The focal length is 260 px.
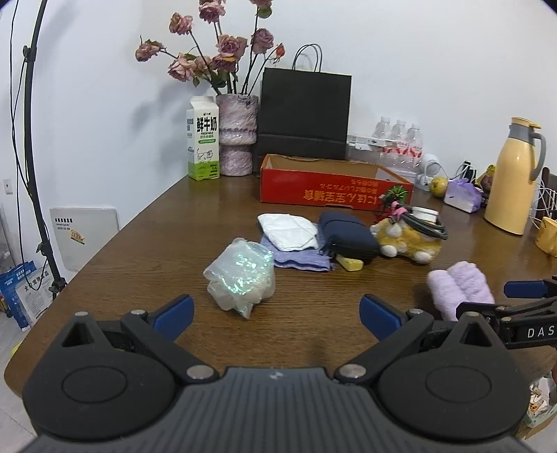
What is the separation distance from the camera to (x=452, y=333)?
7.0 cm

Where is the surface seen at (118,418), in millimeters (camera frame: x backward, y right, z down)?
(-36, -33, 39)

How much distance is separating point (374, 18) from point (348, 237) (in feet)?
2.741

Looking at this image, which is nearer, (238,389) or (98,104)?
(238,389)

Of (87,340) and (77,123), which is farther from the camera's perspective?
(77,123)

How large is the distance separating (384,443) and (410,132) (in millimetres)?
947

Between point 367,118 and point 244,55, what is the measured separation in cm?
45.5

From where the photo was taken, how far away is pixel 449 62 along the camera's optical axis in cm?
66.3

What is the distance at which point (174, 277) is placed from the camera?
276 millimetres

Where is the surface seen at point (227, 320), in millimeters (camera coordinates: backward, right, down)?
(-222, -45, 80)

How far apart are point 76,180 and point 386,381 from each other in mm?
1181

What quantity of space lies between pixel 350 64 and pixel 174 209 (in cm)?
70.8

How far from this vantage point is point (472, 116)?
2.443ft

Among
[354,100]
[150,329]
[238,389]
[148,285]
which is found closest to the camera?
[238,389]

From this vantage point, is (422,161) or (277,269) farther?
(422,161)

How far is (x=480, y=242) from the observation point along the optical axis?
1.375 feet

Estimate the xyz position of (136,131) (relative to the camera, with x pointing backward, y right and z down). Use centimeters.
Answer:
(-77.1, -49.7, -35.4)

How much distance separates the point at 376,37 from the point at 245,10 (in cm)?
44.7

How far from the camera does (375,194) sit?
508mm

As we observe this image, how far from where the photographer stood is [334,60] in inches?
27.37

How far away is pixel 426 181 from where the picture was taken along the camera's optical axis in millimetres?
802

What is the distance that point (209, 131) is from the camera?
64.3 centimetres

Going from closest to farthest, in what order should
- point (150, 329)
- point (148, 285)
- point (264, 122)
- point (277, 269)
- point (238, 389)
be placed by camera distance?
point (238, 389) < point (150, 329) < point (148, 285) < point (277, 269) < point (264, 122)
